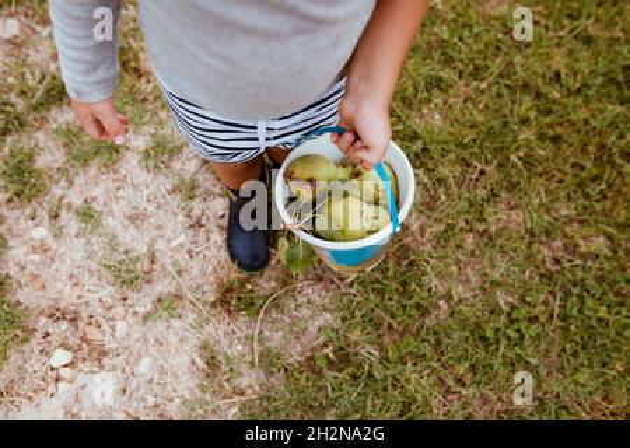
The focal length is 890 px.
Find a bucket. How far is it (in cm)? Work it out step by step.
Pixel: (350, 248)
Edges: (307, 139), (381, 258)
Span in the image = sqrt((381 - 307)^2 + (258 - 139)^2) = 140 px
Real span ≈ 19.0 cm
Distance from the camera = focal length * real span / span in the image = 890 * 19.0 / 140 = 120.8 cm
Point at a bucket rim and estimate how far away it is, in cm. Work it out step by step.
Pixel: (357, 242)
Edges: (276, 207), (413, 198)
Span in the image = sqrt((413 - 276)^2 + (207 - 198)^2) = 137 px
Real span ≈ 17.2 cm
Distance from the camera = focal length * real span / span in the image = 890 * 17.2 / 137 = 111.7 cm
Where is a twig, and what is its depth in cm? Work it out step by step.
Pixel: (265, 308)
Edges: (254, 364), (294, 283)
Span in the image = sqrt((294 - 254)^2 + (364 - 283)^2) = 90 px
Real span ≈ 14.4 cm
Distance from the camera = focal length * real span / span in the image = 890 * 14.4 / 90 = 142.4 cm
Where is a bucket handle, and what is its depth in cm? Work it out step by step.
Pixel: (377, 168)
Edges: (319, 128), (399, 230)
Span in the image = sqrt((399 - 319)^2 + (230 - 128)^2) = 130 px
Real span ≈ 16.4 cm
Distance from the camera = focal length * real span / span in the image = 890 * 16.4 / 130 = 112.3 cm
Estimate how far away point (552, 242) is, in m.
1.459
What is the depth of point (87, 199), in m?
1.483
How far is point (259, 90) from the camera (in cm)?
95.3
